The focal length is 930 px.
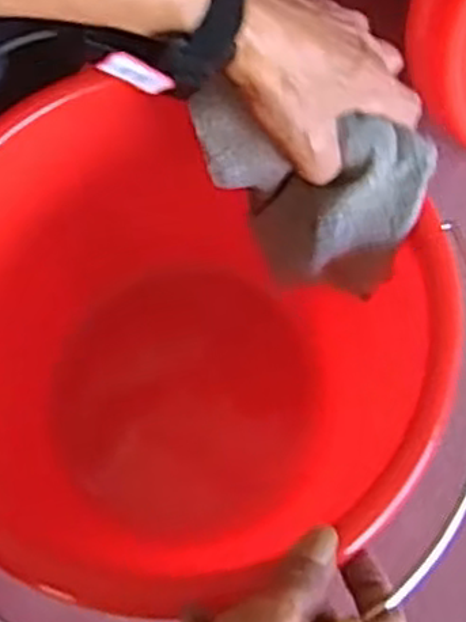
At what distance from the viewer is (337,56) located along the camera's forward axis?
1.513 feet

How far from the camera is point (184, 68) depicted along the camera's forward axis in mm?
429

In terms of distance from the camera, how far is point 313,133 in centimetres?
46.9

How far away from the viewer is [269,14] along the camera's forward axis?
428 millimetres

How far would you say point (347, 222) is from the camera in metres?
0.529

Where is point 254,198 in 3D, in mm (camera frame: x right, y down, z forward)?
(14, -71, 582)

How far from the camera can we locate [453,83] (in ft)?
2.429

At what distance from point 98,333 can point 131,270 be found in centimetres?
7.6

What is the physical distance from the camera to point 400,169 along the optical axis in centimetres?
51.9

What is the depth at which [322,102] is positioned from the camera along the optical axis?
0.465 meters

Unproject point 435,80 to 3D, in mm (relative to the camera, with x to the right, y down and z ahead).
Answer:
(167, -189, 744)

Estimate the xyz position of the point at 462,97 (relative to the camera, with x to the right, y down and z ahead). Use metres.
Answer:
(0.190, -0.177, 0.748)

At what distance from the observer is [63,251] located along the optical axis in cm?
68.8
